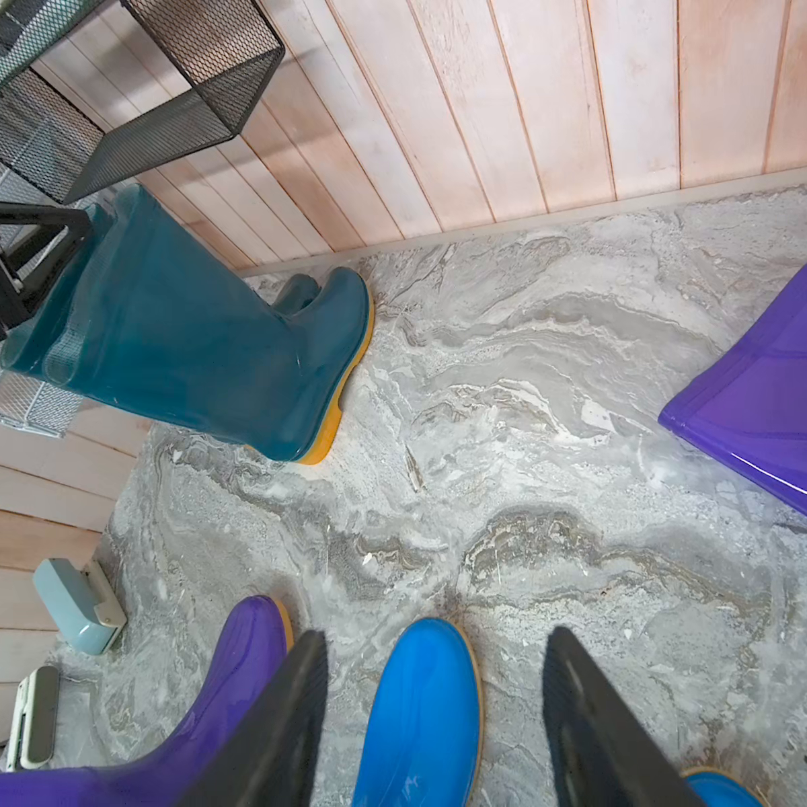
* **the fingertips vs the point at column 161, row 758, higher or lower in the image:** Higher.
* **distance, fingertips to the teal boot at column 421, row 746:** 28.9 centimetres.
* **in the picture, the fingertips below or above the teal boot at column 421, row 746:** Above.
